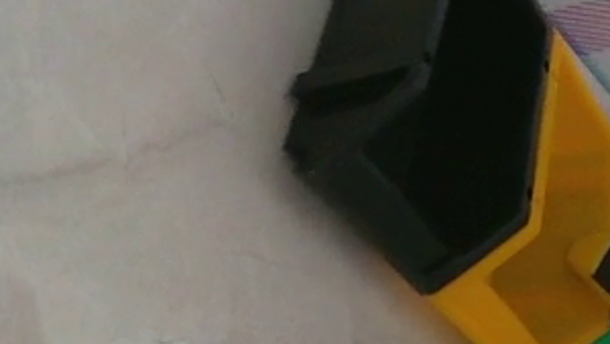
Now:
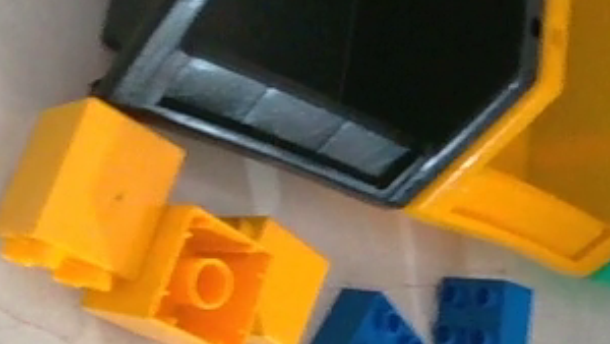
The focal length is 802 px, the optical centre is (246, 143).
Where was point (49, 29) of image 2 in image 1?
out of view
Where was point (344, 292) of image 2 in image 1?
out of view
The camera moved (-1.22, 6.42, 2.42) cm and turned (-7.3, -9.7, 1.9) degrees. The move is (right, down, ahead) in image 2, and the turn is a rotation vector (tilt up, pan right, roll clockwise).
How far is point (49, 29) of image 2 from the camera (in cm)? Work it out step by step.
Match in image 1: out of view, so can't triangulate
Estimated depth ~ 23.2 cm
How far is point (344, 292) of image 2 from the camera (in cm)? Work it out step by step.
Match in image 1: out of view, so can't triangulate
Estimated depth ~ 29.2 cm
